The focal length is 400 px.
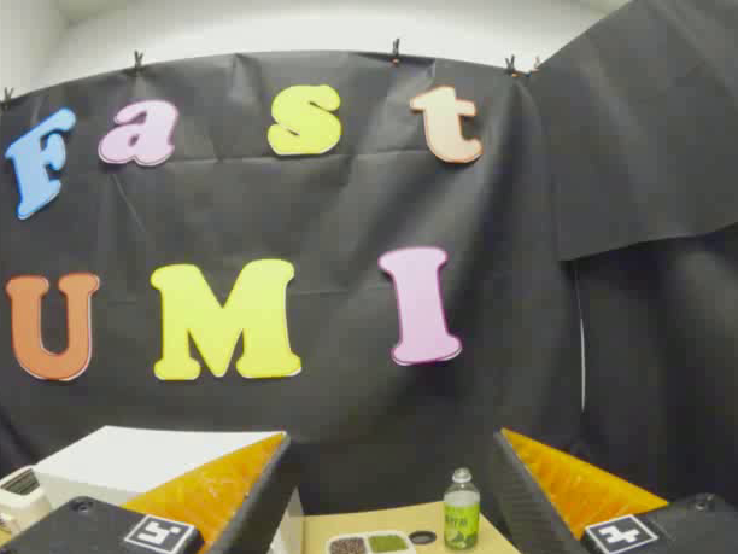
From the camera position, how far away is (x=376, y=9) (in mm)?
1176

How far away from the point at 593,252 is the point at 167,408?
1.148m

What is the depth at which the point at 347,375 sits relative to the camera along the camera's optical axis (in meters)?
0.871

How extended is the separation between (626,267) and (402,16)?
1307 mm

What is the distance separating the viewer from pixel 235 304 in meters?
0.881

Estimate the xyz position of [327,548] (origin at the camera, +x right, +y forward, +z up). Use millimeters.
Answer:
(-88, 576, -603)

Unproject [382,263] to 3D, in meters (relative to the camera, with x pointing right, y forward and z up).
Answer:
(0.033, 0.924, 0.036)

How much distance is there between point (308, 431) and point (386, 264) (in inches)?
19.26

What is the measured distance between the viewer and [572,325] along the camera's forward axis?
0.927m

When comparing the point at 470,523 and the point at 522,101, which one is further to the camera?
the point at 522,101

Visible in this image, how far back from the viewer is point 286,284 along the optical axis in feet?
2.975

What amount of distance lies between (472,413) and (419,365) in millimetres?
206

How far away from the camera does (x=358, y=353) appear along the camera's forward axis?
2.905ft

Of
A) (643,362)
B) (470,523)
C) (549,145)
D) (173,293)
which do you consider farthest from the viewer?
(549,145)

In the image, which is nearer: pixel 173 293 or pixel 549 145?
pixel 173 293

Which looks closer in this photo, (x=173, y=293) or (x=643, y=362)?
(x=643, y=362)

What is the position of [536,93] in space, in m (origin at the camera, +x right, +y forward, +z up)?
(0.534, 1.033, 0.680)

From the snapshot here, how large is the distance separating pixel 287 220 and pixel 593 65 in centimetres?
98.6

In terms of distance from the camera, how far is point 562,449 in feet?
2.899

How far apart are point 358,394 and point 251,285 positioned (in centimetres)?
38.7

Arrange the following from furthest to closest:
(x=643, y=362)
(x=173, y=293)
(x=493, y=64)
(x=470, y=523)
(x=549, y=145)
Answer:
(x=493, y=64)
(x=549, y=145)
(x=173, y=293)
(x=643, y=362)
(x=470, y=523)

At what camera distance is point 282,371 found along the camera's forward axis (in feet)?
2.820

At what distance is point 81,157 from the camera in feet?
2.670
